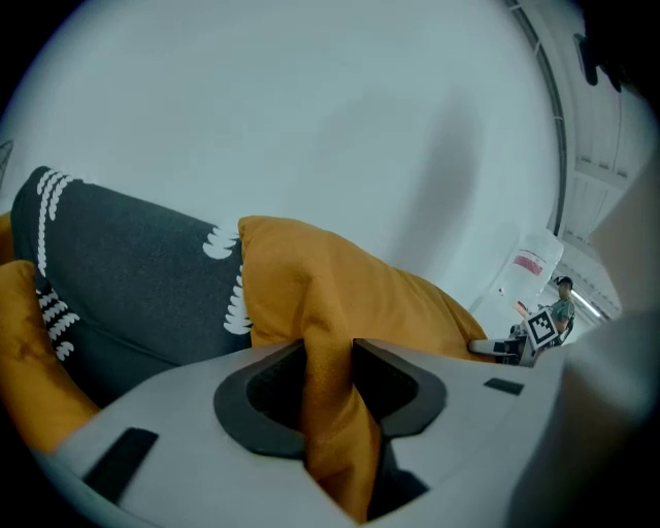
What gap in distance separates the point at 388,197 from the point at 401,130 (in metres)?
0.141

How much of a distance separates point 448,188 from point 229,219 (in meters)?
0.500

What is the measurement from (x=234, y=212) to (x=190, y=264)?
4.44 inches

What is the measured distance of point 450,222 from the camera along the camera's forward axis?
382 millimetres

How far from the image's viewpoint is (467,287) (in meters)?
0.609

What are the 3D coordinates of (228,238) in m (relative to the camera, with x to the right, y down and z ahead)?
(-0.172, -0.039, 0.228)

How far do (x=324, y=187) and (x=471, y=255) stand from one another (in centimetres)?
62.1

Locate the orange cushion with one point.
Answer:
(340, 300)

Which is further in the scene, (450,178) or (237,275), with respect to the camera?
(450,178)

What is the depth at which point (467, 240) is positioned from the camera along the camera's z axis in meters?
0.449

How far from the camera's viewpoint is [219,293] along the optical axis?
0.217 meters

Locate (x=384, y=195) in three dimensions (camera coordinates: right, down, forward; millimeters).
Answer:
(105, -138, 298)

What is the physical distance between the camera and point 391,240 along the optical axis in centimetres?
35.7

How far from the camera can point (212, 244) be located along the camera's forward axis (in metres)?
0.210

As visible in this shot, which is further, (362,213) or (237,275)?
(362,213)

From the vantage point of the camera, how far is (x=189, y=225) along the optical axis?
19.6 cm

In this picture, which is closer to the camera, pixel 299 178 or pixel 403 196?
pixel 299 178

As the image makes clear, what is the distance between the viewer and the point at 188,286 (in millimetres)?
194
